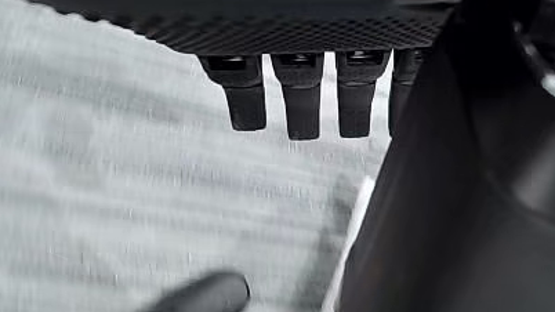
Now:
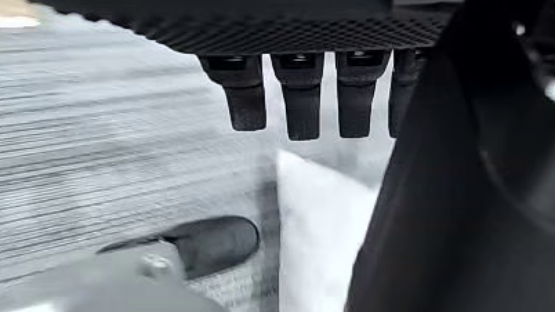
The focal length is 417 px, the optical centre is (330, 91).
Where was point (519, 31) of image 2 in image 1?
on the gripper
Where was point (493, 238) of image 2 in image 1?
on the gripper
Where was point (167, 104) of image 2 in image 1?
hidden
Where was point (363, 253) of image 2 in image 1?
on the gripper
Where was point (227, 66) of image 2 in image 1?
on the gripper
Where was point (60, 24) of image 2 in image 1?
out of view
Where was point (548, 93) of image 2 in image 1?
on the gripper
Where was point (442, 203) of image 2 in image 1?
on the gripper
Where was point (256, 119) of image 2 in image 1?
on the gripper
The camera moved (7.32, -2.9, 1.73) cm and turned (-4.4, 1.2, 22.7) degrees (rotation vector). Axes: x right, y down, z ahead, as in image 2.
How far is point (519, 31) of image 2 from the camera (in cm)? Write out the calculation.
Same point in image 1: it moves with the camera, so can't triangulate
Depth by eye: about 5.7 cm
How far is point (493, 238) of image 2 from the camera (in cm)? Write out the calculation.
Same point in image 1: it moves with the camera, so can't triangulate
Depth by eye: about 5.8 cm
